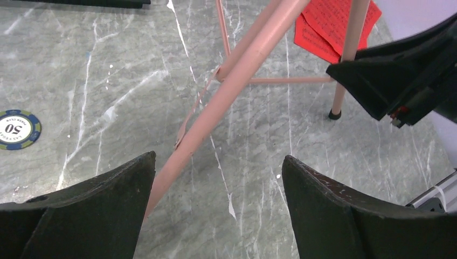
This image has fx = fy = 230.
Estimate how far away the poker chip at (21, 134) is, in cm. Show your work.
Actual span ≈ 3.9 cm
Edges: (21, 110), (21, 149)
Apparent span = 149 − 110 = 39 px
Distance from the camera = focal length × actual span / apparent span = 230 × 3.9 / 39 = 23.0 cm
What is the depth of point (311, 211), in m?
0.097
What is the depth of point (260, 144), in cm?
33.9
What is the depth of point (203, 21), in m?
0.359
